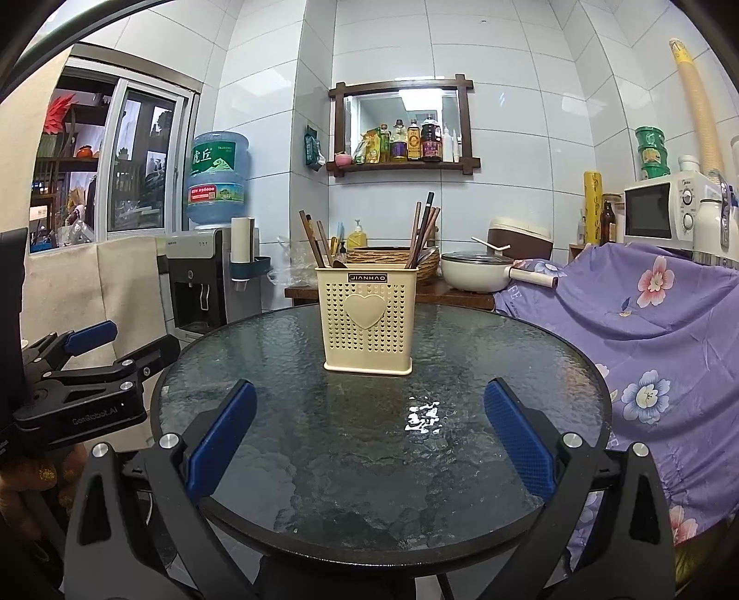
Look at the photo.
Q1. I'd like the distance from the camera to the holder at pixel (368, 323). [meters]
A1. approx. 0.402 m

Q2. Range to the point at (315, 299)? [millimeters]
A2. approx. 1102 mm

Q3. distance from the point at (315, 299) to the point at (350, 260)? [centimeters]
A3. approx. 20.8 cm

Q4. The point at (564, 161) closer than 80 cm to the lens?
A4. no

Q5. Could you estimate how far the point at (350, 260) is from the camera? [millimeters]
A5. approx. 1119 mm

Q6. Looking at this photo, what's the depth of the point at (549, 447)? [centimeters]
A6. approx. 6.7 cm

